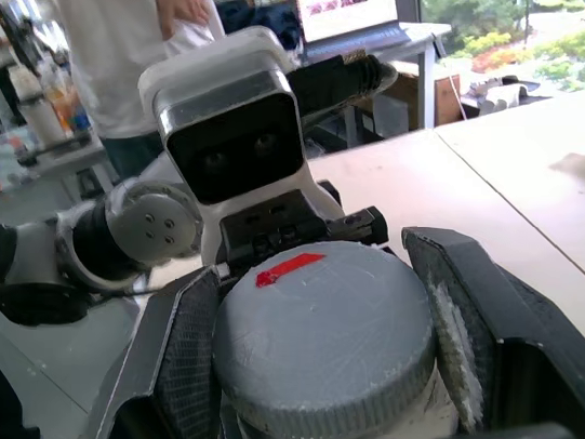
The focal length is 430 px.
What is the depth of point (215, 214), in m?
0.161
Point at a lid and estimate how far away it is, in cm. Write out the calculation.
Location: (327, 336)
Edges: (214, 342), (435, 342)
Size in pixels = 435 − 214 = 221 px
Actual size ≈ 4.3 cm
Distance = focal length × actual size ÷ size in pixels = 430 × 4.3 ÷ 221 = 8.4 cm
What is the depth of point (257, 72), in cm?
12.7
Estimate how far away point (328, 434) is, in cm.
7.2
